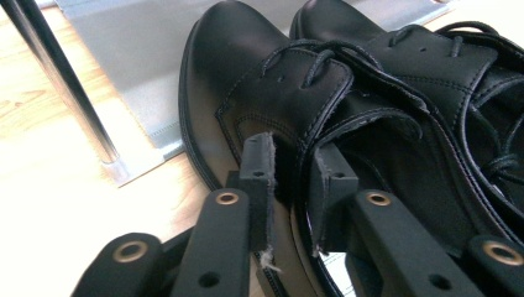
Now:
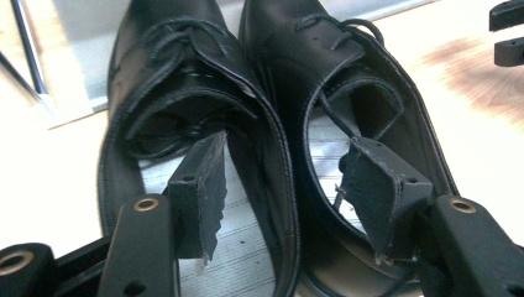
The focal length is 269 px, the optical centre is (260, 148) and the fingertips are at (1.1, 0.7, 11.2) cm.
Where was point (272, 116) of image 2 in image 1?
[445, 132]
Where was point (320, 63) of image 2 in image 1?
[452, 73]
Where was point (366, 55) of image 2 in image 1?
[499, 54]
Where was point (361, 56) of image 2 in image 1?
[496, 56]
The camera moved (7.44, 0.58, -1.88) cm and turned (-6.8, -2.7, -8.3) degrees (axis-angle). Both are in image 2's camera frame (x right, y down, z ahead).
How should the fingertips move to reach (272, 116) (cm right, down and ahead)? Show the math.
Same point in image 1: (445, 132)
Lens distortion: small
With the camera's turn undone = (445, 132) rotated by (6.8, 2.7, 8.3) degrees = (469, 128)
Shift in x = 469 − 272 = 197 px
Pixels from centre = 469 − 260 = 209 px
Depth = (focal length × move right − pixels from centre × move ahead) / shift = (269 × 7.44 − 209 × (-1.88)) / 197 = (2001.36 − (-392.92)) / 197 = 2394.28 / 197 = 12.2 cm
Right of the camera = (x − centre x) × depth / focal length = (272 − 260) × 12.2 / 269 = 0.5 cm
Down from the camera = (y − centre y) × depth / focal length = (116 − 148) × 12.2 / 269 = -1.5 cm
Offset = (right, down, depth) − fingertips = (0.5, -1.5, 12.2) − (1.1, 0.7, 11.2) = (-0.6, -2.2, 1.0) cm
Between the fingers? maybe
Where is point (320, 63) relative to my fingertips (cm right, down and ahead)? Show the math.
Same point in image 1: (452, 73)
Lens distortion: small
With the camera's turn undone = (452, 73) rotated by (6.8, 2.7, 8.3) degrees = (491, 66)
Shift in x = 491 − 320 = 171 px
Pixels from centre = 491 − 260 = 231 px
Depth = (focal length × move right − pixels from centre × move ahead) / shift = (269 × 7.44 − 231 × (-1.88)) / 171 = (2001.36 − (-434.28)) / 171 = 2435.64 / 171 = 14.2 cm
Right of the camera = (x − centre x) × depth / focal length = (320 − 260) × 14.2 / 269 = 3.2 cm
Down from the camera = (y − centre y) × depth / focal length = (63 − 148) × 14.2 / 269 = -4.5 cm
Offset = (right, down, depth) − fingertips = (3.2, -4.5, 14.2) − (1.1, 0.7, 11.2) = (2.1, -5.2, 3.0) cm
Between the fingers? no
